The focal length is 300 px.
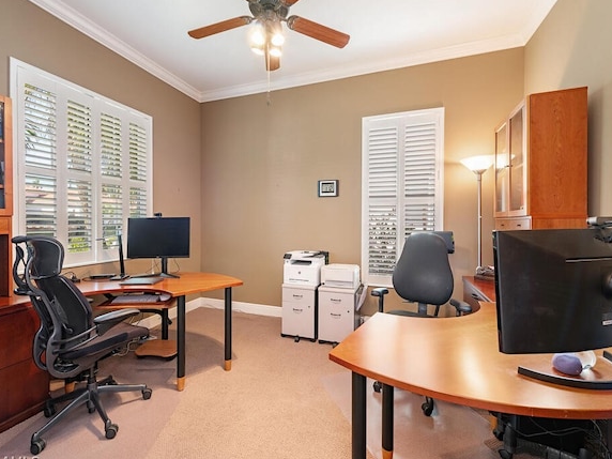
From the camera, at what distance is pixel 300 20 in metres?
1.99

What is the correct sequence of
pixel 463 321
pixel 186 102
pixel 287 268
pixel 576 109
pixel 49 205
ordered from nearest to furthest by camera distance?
pixel 463 321 → pixel 576 109 → pixel 49 205 → pixel 287 268 → pixel 186 102

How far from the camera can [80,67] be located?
2762mm

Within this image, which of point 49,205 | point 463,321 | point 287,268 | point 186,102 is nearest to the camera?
point 463,321

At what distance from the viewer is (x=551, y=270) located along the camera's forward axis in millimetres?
934

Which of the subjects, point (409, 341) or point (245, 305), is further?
point (245, 305)

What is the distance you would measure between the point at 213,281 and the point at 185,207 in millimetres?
1869

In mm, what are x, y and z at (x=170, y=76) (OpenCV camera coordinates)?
(-1739, -1964, 3749)

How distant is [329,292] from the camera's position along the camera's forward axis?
3.25 m

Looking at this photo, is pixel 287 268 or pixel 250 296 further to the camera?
pixel 250 296

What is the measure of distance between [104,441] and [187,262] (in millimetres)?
2563

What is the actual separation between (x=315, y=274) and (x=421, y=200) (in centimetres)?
144

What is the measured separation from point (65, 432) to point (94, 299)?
4.24 feet

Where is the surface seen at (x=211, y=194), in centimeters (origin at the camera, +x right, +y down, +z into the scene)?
(-140, -53, 439)

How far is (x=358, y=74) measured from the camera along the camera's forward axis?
3561mm

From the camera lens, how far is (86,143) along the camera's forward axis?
287 cm

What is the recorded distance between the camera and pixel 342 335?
3.21m

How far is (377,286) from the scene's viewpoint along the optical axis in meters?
3.60

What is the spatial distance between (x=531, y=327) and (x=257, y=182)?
3593 millimetres

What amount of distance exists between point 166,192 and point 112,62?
4.91 feet

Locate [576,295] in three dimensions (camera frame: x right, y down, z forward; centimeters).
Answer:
(83, 20, 95)

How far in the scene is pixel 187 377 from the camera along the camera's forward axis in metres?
2.56

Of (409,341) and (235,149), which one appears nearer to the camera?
(409,341)
